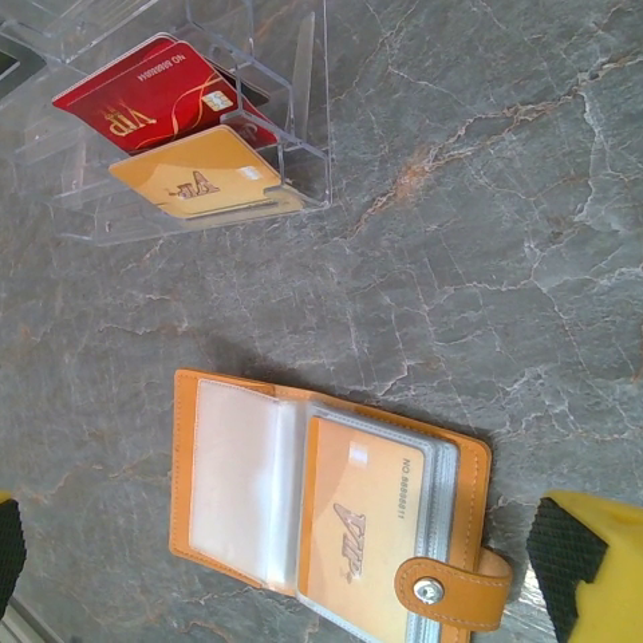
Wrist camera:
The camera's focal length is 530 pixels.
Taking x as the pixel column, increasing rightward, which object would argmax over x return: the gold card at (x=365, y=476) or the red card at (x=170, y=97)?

the gold card

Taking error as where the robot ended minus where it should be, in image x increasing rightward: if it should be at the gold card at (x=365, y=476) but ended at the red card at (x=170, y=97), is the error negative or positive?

negative

